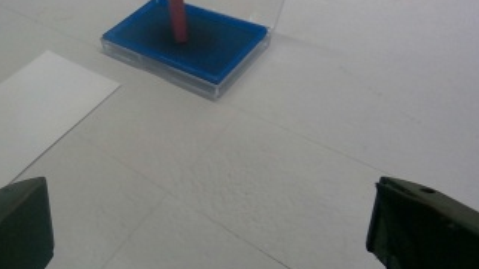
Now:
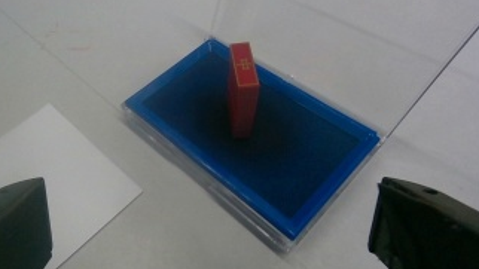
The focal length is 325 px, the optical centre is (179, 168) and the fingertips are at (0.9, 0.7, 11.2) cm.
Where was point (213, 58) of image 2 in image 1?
[160, 6]
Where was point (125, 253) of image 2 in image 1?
[114, 116]
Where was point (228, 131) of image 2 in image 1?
[172, 41]
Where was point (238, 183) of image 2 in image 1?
[182, 62]
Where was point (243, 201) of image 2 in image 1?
[185, 72]
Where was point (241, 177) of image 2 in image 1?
[184, 60]
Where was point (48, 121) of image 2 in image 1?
[48, 59]
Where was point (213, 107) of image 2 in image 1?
[162, 31]
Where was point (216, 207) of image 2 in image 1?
[170, 85]
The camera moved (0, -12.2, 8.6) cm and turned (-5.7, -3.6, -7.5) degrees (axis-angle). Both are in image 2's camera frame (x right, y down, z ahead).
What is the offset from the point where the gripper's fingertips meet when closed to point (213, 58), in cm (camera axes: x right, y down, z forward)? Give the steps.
Same point in image 1: (160, 6)
Lens distortion: small
With the camera's turn undone = (160, 6) rotated by (5.7, 3.6, 7.5) degrees = (205, -36)
Shift in y = -36 - 58 = -94 px
Pixels from centre = -36 - 168 = -204 px
Depth = (focal length × move down - pixels from centre × move ahead) / shift = (325 × (-12.2) - (-204) × 8.6) / (-94) = (-3965 - (-1754.4)) / (-94) = -2210.6 / (-94) = 23.5 cm
Right of the camera = (x - centre x) × depth / focal length = (213 - 179) × 23.5 / 325 = 2.5 cm
Down from the camera = (y - centre y) × depth / focal length = (58 - 168) × 23.5 / 325 = -8.0 cm
Offset = (right, down, depth) - fingertips = (2.5, -8.0, 23.5) - (0.9, 0.7, 11.2) = (1.6, -8.7, 12.3) cm
Between the fingers? no
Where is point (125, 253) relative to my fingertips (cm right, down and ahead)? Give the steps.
Same point in image 1: (114, 116)
Lens distortion: small
With the camera's turn undone = (114, 116) rotated by (5.7, 3.6, 7.5) degrees = (143, 76)
Shift in y = 76 - 253 = -177 px
Pixels from centre = 76 - 168 = -92 px
Depth = (focal length × move down - pixels from centre × move ahead) / shift = (325 × (-12.2) - (-92) × 8.6) / (-177) = (-3965 - (-791.2)) / (-177) = -3173.8 / (-177) = 17.9 cm
Right of the camera = (x - centre x) × depth / focal length = (125 - 179) × 17.9 / 325 = -3.0 cm
Down from the camera = (y - centre y) × depth / focal length = (253 - 168) × 17.9 / 325 = 4.7 cm
Offset = (right, down, depth) - fingertips = (-3.0, 4.7, 17.9) - (0.9, 0.7, 11.2) = (-3.9, 4.0, 6.7) cm
Between the fingers? no
